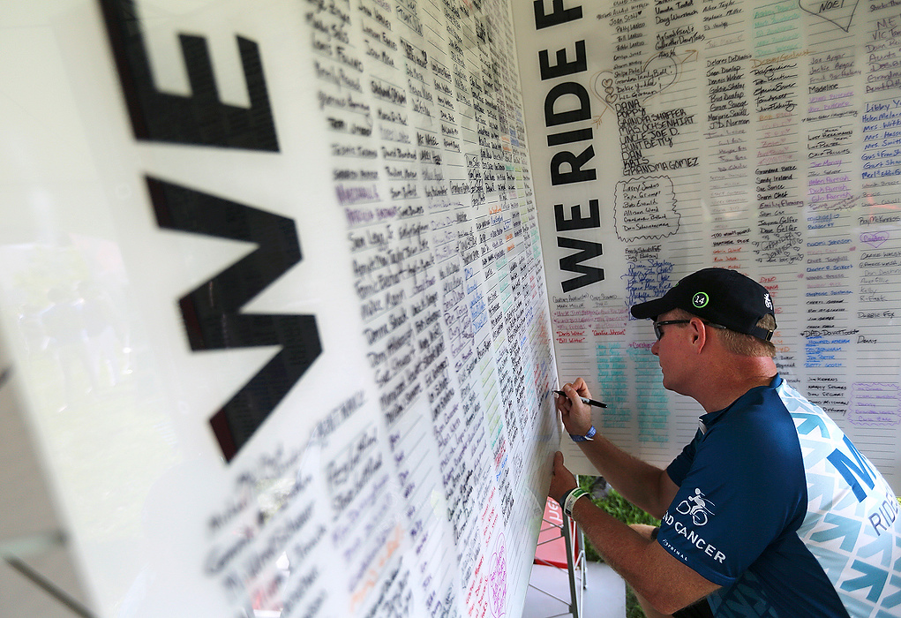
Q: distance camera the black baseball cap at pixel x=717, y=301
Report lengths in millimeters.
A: Around 947 mm.
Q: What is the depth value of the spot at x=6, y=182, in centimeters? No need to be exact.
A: I'd estimate 30 cm.
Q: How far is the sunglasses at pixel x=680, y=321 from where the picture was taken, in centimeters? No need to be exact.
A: 100 cm.
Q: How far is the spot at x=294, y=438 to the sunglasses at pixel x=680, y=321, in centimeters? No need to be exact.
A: That's roughly 81 cm.
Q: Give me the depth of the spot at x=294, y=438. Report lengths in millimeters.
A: Approximately 396 mm.
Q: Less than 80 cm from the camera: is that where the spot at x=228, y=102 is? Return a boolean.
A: true
